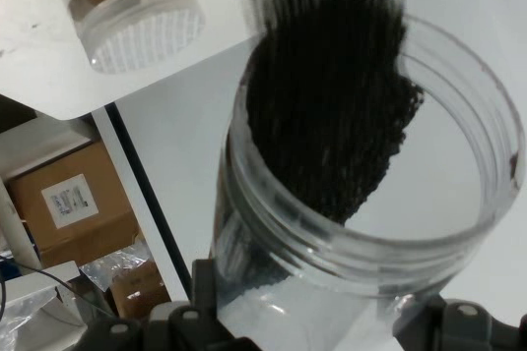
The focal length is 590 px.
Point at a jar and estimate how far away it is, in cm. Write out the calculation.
Position in the image: (134, 22)
Endpoints: (75, 26), (204, 26)
Span in the image = 204 - 75 = 129 px
Physical span: about 6.6 cm
Distance = focal length * physical span / span in the image = 590 * 6.6 / 129 = 30.2 cm
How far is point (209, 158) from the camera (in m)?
0.994
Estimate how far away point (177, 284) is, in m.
1.044
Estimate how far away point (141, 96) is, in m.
1.019
